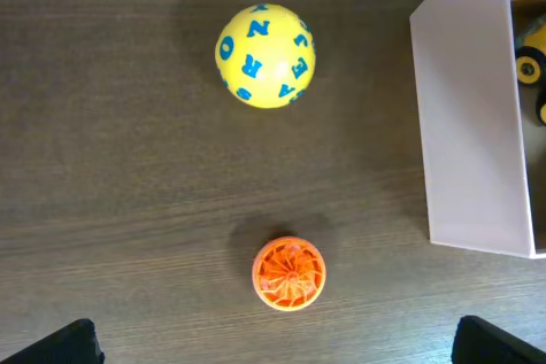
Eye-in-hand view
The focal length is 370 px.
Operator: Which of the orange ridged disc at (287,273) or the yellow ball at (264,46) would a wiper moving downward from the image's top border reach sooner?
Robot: the yellow ball
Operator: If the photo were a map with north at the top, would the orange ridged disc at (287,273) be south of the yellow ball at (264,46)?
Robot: yes
